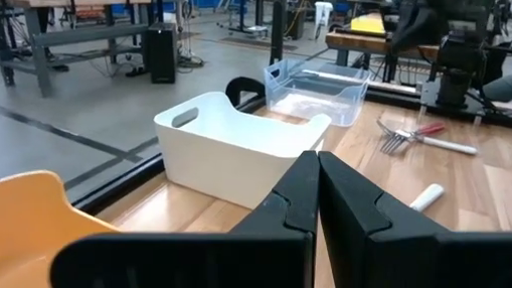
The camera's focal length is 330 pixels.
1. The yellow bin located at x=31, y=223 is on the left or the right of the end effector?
left
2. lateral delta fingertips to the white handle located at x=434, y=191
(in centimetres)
right 17.5
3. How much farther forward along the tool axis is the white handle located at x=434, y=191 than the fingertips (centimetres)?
26.1
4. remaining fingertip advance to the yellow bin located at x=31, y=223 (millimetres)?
129
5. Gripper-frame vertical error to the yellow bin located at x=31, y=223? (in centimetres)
down 13.0
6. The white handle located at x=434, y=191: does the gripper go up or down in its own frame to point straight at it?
down
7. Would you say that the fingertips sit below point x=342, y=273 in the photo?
no
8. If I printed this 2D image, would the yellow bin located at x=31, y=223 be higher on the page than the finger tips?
no
